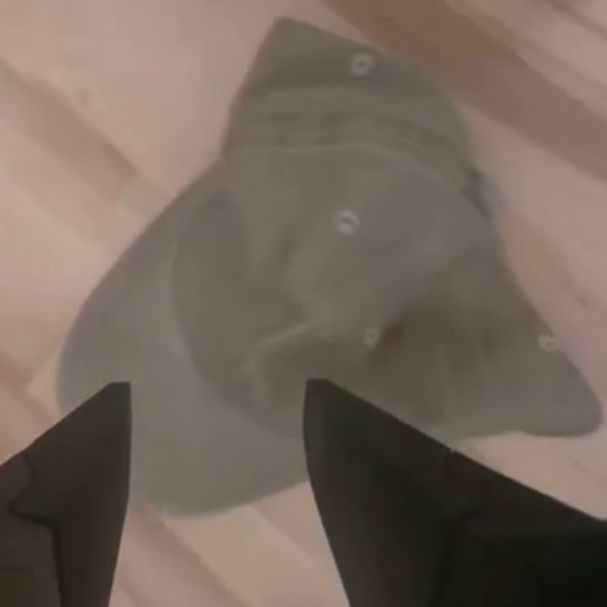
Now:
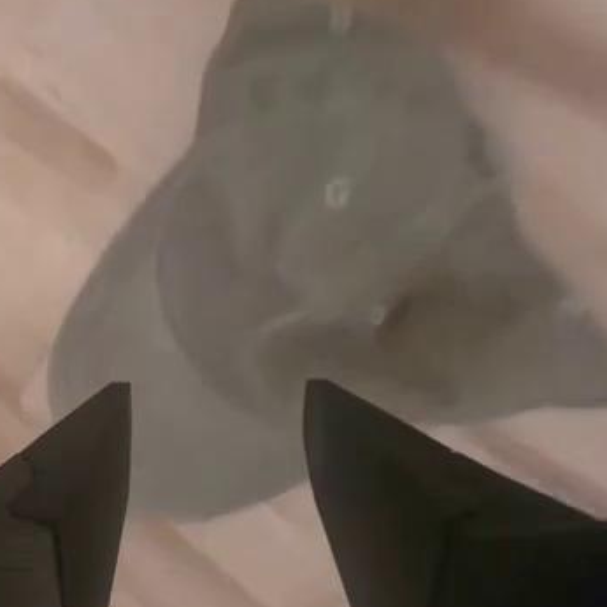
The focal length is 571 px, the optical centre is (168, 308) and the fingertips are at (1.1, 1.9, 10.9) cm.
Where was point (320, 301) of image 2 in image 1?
[323, 319]
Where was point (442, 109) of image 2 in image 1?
[448, 155]
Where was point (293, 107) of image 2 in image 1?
[313, 140]
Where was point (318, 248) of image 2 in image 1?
[325, 270]
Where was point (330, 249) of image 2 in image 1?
[336, 273]
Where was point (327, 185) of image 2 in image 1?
[338, 213]
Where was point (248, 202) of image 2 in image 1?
[264, 222]
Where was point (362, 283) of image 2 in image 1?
[362, 306]
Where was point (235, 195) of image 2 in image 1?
[253, 215]
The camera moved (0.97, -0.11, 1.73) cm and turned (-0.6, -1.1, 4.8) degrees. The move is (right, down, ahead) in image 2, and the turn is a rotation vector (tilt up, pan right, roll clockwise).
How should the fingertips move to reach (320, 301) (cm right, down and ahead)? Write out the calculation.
Match in image 1: (323, 319)
Lens distortion: small
Corrected for the turn = (323, 319) rotated by (0.6, 1.1, -4.8) degrees = (335, 300)
Disparity in x = 335 - 320 = 15 px
Pixels from centre = 335 - 168 = 167 px
Depth = (focal length * move right - pixels from centre * move ahead) / disparity = (571 * 0.97 - 167 * 1.73) / 15 = (553.87 - 288.91) / 15 = 264.96 / 15 = 17.7 cm
Right of the camera = (x - centre x) * depth / focal length = (320 - 168) * 17.7 / 571 = 4.7 cm
Down from the camera = (y - centre y) * depth / focal length = (301 - 308) * 17.7 / 571 = -0.2 cm
From the fingertips = (right, down, depth) - fingertips = (4.7, -0.2, 17.7) - (1.1, 1.9, 10.9) = (3.6, -2.1, 6.8) cm
If I closed now, would that point be between the fingertips? no
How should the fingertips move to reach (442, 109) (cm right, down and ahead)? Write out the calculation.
Match in image 1: (448, 155)
Lens distortion: small, but the point shifts too little to triangulate reliably
Depth ~ 18.8 cm
Right of the camera ~ 9.2 cm
Down from the camera ~ -6.6 cm
From the fingertips = (right, down, depth) - fingertips = (9.2, -6.6, 18.8) - (1.1, 1.9, 10.9) = (8.1, -8.5, 7.9) cm
If I closed now, would that point be between the fingertips? no
